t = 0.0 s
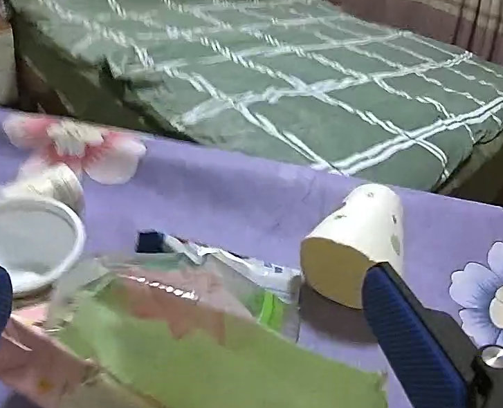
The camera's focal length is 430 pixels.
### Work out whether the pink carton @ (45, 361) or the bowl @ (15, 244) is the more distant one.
My answer is the bowl.

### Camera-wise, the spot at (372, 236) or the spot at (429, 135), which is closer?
Closer: the spot at (372, 236)

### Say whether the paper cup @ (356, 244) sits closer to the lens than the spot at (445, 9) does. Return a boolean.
true

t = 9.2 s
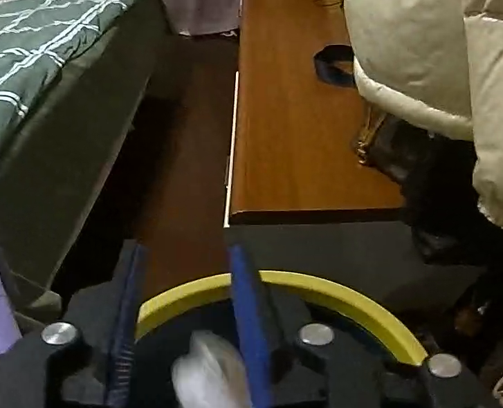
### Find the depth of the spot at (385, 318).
Around 11.0 inches.

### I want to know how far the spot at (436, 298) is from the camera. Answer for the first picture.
Around 13.1 inches.

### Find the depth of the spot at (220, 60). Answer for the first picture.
Depth: 50.1 inches.

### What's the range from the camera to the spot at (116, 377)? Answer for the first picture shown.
That's 5.8 inches.

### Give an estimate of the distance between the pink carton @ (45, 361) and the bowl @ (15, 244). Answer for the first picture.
Around 5.7 inches.

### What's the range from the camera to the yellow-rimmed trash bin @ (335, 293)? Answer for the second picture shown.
It's roughly 11.7 inches from the lens.

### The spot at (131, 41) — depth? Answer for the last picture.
The camera is 58.1 inches from the spot at (131, 41).

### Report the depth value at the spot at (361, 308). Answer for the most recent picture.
The depth is 11.3 inches.

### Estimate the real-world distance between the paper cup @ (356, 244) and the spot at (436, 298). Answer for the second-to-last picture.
4.3 inches or so.

